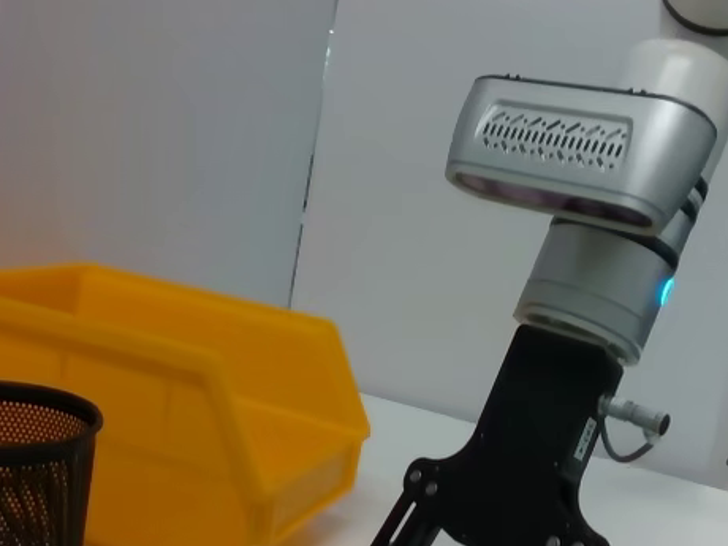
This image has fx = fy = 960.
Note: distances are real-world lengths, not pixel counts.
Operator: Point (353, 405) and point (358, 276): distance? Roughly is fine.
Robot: About 33 centimetres, straight-line.
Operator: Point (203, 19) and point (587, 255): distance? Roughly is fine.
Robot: About 41 centimetres, straight-line.
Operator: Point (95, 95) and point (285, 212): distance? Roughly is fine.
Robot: About 29 centimetres, straight-line.
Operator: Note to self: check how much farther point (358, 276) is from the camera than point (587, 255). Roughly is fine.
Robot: Just about 50 centimetres.
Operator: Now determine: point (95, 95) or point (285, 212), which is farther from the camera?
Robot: Point (285, 212) is farther.
